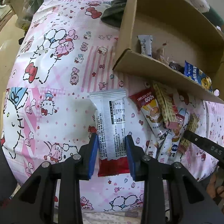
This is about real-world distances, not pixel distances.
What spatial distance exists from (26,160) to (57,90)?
136mm

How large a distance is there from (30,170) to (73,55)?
22.1cm

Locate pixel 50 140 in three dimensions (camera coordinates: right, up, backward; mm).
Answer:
(-96, -45, -142)

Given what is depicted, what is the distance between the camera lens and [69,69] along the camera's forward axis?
155mm

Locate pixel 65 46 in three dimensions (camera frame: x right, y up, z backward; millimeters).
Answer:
(-87, 123, -160)

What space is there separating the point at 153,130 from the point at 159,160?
0.177ft

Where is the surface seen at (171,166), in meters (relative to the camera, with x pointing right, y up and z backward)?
(0.047, -0.043, -0.067)

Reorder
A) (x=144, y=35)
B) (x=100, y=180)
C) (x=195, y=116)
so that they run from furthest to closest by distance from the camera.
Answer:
(x=195, y=116), (x=144, y=35), (x=100, y=180)

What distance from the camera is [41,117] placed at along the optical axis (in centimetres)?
14.2

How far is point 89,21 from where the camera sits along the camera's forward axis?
0.175 meters

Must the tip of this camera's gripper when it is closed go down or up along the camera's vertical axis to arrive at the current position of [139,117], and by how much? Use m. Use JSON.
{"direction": "up", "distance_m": 0.023}

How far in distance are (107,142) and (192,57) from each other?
30.0 centimetres

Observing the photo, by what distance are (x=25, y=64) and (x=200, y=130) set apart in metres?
0.432

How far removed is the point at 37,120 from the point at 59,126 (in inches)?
1.63

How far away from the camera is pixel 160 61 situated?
0.584ft

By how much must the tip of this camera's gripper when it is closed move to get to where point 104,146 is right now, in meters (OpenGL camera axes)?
(-0.007, -0.005, 0.018)

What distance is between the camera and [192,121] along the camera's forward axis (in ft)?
0.633

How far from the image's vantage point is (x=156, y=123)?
0.511 ft

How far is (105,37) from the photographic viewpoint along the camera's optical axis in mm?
180

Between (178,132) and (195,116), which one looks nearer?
(178,132)

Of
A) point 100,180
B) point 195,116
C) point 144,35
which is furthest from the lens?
point 195,116

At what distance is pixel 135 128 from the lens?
0.171 meters

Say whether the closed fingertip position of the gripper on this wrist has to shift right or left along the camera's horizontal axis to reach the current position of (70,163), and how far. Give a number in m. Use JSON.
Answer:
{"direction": "left", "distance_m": 0.029}

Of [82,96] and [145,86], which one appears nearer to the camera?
[82,96]

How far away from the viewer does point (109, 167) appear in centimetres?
11.2

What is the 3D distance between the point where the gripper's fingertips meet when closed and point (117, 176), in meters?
0.076
